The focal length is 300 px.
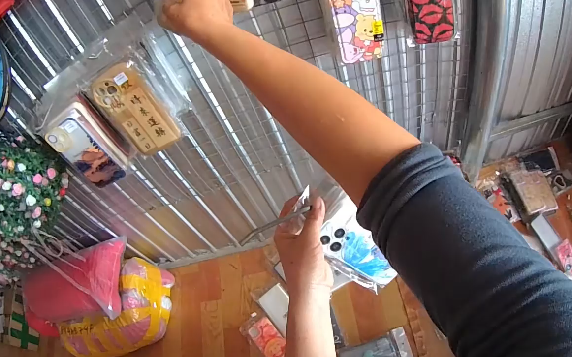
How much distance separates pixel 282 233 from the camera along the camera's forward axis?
0.35 meters

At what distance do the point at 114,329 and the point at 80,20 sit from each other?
2.858 ft

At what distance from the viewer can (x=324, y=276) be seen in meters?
0.33

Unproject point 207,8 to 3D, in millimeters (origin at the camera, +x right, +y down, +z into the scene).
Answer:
(-83, -184, 279)

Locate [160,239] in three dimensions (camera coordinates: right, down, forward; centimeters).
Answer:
(-42.3, 19.9, 94.2)

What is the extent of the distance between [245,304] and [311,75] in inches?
32.71

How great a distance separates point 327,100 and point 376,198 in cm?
8.6

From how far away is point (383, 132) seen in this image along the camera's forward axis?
221 mm

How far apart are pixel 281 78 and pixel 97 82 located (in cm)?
31.1

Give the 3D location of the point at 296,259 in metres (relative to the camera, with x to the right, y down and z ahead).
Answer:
(0.012, 0.089, 0.327)

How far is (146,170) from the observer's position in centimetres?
70.0

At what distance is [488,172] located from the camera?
2.952ft

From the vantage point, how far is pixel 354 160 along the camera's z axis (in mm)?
234

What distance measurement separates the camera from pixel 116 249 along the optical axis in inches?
33.35

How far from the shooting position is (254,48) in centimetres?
26.8

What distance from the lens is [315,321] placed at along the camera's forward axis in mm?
312
